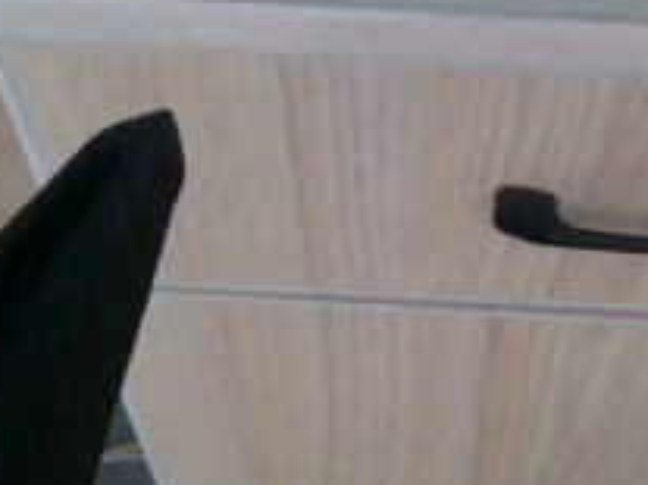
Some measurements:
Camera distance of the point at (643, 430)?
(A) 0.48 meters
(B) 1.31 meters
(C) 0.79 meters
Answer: A
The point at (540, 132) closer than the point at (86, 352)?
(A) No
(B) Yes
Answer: A
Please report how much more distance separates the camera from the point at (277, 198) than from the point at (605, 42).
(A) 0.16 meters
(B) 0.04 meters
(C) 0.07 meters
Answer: C
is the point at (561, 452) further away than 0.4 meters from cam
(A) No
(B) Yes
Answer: B
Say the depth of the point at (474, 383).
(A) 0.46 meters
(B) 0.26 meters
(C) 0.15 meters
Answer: A
